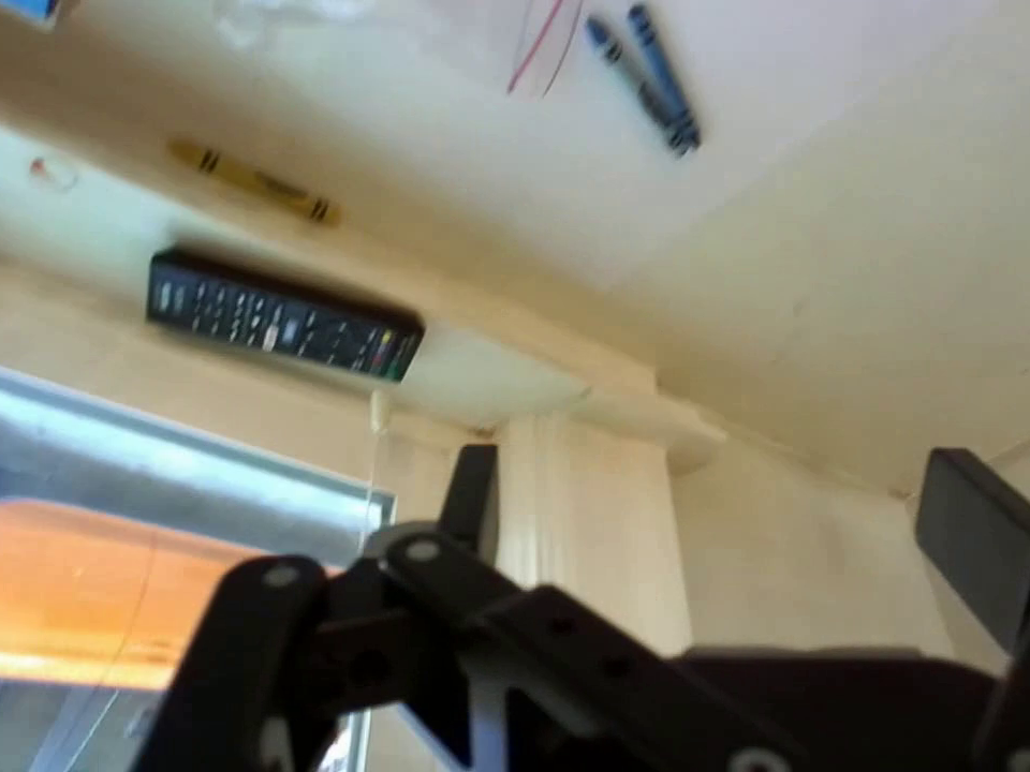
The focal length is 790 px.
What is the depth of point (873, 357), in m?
0.57
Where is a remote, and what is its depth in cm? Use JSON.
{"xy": [283, 321], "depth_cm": 39.9}
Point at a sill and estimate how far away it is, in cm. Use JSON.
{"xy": [495, 371], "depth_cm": 46.2}
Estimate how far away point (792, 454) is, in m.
0.67
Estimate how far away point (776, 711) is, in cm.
8.4
